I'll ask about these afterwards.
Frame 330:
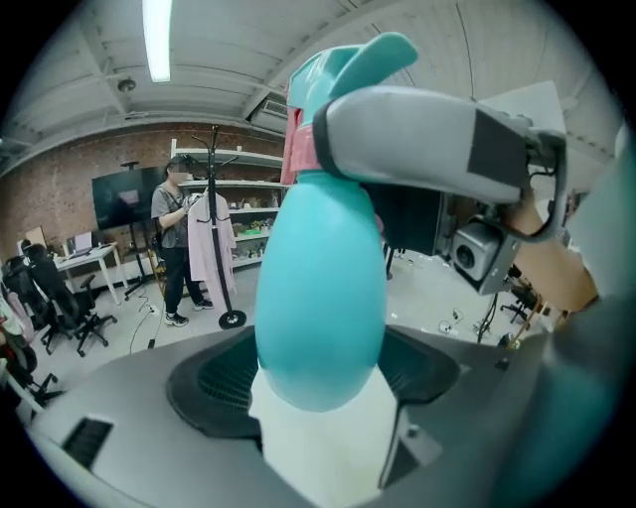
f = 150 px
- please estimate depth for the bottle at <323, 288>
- It's about 0.05 m away.
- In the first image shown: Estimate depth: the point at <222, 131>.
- 1.99 m from the camera.
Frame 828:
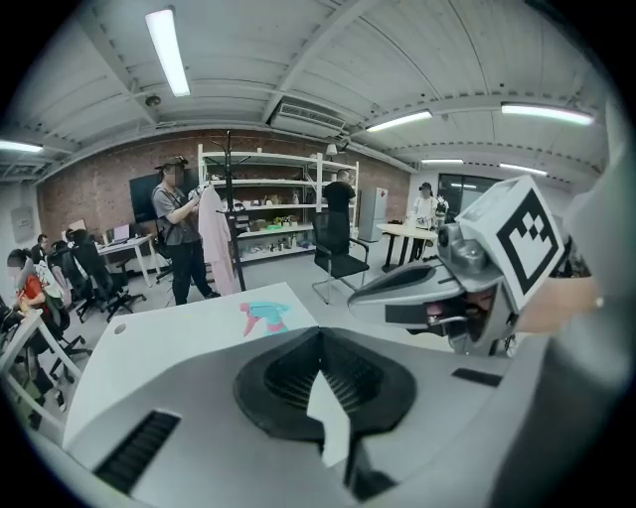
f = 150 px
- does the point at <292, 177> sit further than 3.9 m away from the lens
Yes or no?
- No.
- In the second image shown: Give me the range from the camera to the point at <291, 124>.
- Estimated at 2.36 m.
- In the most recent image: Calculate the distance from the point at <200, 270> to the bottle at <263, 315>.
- ~1.47 m
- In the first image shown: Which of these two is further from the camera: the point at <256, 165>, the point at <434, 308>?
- Farther: the point at <256, 165>
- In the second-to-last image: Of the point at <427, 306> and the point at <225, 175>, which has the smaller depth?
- Going with the point at <427, 306>.
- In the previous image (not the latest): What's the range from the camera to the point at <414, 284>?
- The camera is 2.44 m from the point at <414, 284>.
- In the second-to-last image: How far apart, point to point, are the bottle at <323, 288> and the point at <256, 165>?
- It comes to 3.34 m.
